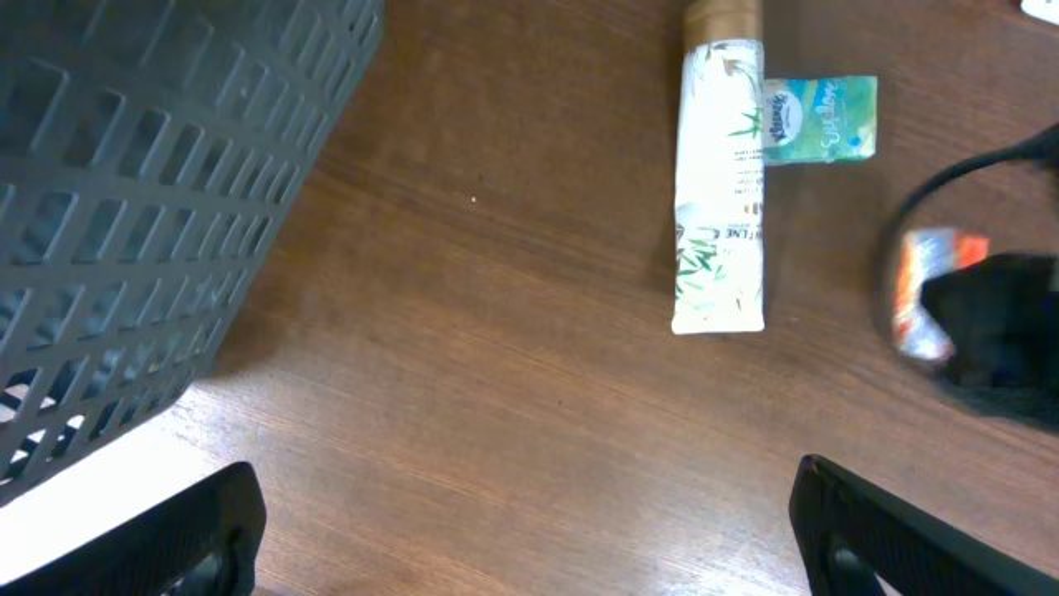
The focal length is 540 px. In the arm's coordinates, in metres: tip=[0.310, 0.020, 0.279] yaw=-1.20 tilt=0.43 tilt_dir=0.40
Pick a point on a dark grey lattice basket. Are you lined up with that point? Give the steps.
Dark grey lattice basket: pixel (174, 98)
Spot straight below the gripper: (535, 336)
Error right in the image ~ -0.135 m
Error up in the image ~ 0.105 m
Image right, in the arm's axes = (cos(yaw), sin(yaw)) = (cos(-1.20), sin(-1.20)) = (0.362, -0.932)
Image up, in the arm's axes = (-sin(yaw), cos(yaw)) = (0.932, 0.362)
Move = error right * image right + error up * image up = -0.135 * (0.362, -0.932) + 0.105 * (0.932, 0.362) = (0.049, 0.164) m
Target = tip + move = (0.310, 0.020) + (0.049, 0.164) = (0.359, 0.184) m
Length of the move = sqrt(0.049**2 + 0.164**2) = 0.171 m
Lined up (within 0.02 m)? 0.171 >= 0.02, so no
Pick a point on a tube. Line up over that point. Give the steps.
Tube: pixel (722, 124)
Spot straight below the gripper: (535, 336)
Error right in the image ~ 0.114 m
Error up in the image ~ 0.136 m
Image right, in the arm's axes = (cos(yaw), sin(yaw)) = (cos(-1.20), sin(-1.20)) = (0.362, -0.932)
Image up, in the arm's axes = (-sin(yaw), cos(yaw)) = (0.932, 0.362)
Move = error right * image right + error up * image up = 0.114 * (0.362, -0.932) + 0.136 * (0.932, 0.362) = (0.168, -0.057) m
Target = tip + move = (0.310, 0.020) + (0.168, -0.057) = (0.478, -0.037) m
Length of the move = sqrt(0.168**2 + (-0.057)**2) = 0.177 m
Already lined up (within 0.02 m)? 0.177 >= 0.02, so no
